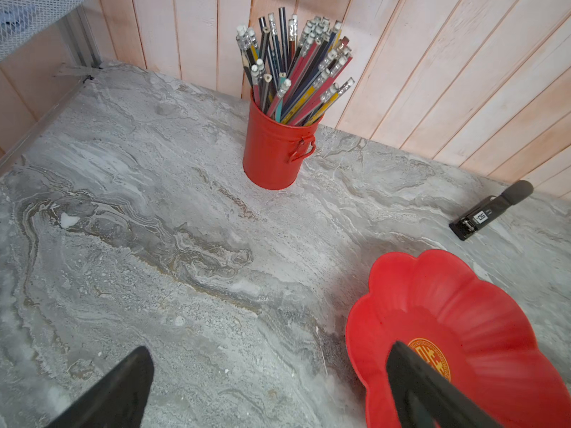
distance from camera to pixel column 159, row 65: 45 cm
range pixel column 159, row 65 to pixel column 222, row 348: 48 cm
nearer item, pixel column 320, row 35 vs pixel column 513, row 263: pixel column 320, row 35
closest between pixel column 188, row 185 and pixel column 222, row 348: pixel column 222, row 348
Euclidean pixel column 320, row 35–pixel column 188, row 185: 24 cm
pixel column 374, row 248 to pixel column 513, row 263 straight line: 26 cm
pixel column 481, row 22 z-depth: 37 cm
